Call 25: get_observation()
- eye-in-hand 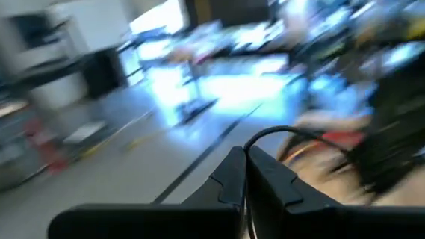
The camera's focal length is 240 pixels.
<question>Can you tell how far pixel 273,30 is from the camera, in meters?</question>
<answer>2.10 meters.</answer>
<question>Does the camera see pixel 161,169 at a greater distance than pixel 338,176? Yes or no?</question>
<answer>Yes.</answer>
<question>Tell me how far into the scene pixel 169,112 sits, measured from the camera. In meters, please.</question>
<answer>3.38 meters.</answer>
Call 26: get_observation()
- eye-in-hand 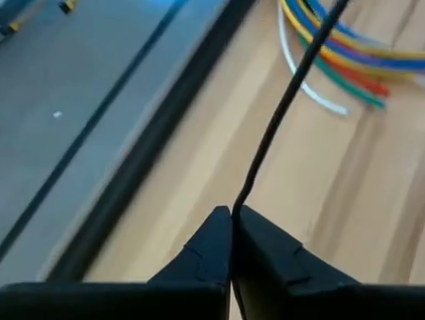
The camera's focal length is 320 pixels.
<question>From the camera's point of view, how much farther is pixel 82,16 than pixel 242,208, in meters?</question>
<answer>2.04 meters.</answer>
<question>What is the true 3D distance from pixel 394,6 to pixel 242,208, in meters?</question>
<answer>0.27 meters.</answer>
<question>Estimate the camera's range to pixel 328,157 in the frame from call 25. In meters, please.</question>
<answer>0.55 meters.</answer>
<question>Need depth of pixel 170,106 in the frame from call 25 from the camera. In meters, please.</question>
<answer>3.56 meters.</answer>
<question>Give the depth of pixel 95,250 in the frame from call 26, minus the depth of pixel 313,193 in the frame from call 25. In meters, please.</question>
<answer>0.18 meters.</answer>
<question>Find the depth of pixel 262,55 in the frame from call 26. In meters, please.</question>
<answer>0.30 meters.</answer>
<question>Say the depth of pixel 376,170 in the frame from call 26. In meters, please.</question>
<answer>0.22 meters.</answer>
